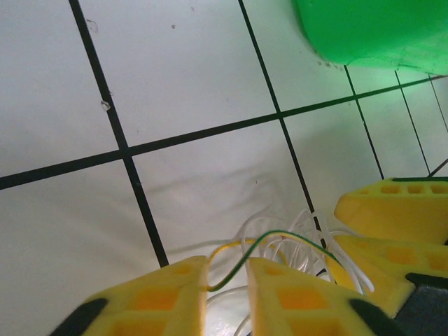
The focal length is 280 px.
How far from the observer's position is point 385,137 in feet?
0.818

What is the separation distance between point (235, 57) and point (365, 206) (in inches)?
4.47

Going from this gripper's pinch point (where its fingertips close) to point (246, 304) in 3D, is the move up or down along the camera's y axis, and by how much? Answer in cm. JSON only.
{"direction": "down", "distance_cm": 3.1}

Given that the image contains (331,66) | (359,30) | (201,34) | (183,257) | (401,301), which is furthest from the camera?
(331,66)

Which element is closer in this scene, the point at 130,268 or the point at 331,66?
the point at 130,268

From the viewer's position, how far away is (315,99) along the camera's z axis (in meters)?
0.198

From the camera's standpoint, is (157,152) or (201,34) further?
(201,34)

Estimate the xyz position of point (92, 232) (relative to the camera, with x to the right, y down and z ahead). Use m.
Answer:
(-0.048, 0.023, 0.103)

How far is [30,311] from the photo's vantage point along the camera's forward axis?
88mm

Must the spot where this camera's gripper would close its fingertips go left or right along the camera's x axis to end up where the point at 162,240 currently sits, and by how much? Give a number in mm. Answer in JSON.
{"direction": "left", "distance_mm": 27}

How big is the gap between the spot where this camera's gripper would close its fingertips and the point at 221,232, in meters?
0.040

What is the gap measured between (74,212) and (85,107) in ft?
0.137

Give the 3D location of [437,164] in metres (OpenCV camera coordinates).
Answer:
(0.243, -0.005, 0.309)

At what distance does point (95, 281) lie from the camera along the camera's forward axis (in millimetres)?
100

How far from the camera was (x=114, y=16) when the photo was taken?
12.3 centimetres

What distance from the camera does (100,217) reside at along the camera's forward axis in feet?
0.344

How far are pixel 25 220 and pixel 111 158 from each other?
0.118ft

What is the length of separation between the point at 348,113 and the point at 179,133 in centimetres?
15.3

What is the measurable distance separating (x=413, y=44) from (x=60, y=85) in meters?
0.192

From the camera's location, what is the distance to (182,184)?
12.7cm

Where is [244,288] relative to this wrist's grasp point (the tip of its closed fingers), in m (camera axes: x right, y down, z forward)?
(0.009, 0.023, 0.039)

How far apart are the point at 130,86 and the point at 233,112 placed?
0.056 m

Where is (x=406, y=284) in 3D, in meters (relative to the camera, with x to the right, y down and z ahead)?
(0.065, 0.040, 0.096)

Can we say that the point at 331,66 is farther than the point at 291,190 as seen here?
Yes

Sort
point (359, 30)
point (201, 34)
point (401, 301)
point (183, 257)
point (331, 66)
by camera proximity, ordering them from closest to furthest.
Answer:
point (401, 301), point (183, 257), point (201, 34), point (359, 30), point (331, 66)

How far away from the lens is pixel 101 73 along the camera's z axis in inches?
4.53

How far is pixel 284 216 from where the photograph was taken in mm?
159
